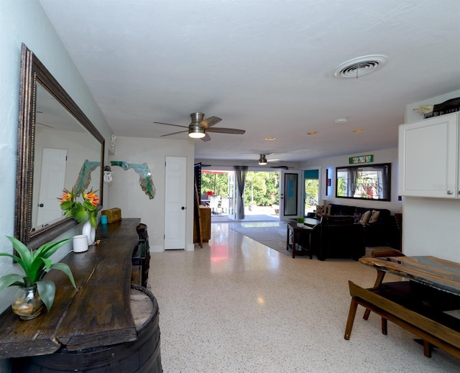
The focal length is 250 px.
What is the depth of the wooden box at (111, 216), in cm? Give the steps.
Opposite edges: (101, 214), (121, 214)
Actual span ≈ 28.3 cm
Span in the image = 121 − 101 = 20 px
Distance from the camera = focal length × actual span ÷ span in the image = 250 × 28.3 ÷ 20 = 353.8 cm
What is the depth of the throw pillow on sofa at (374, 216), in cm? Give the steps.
Opposite edges: (376, 210), (372, 223)
Actual span ≈ 33.7 cm
Span in the image = √((376 − 372)² + (223 − 210)²) = 14 px
Distance from the camera = focal length × actual span ÷ span in the image = 250 × 33.7 ÷ 14 = 601.8 cm
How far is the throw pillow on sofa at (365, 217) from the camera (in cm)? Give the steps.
Opposite edges: (369, 210), (362, 224)
Actual span ≈ 40.9 cm
Span in the image = √((369 − 362)² + (224 − 210)²) = 16 px
Distance from the camera = focal length × actual span ÷ span in the image = 250 × 40.9 ÷ 16 = 639.1 cm
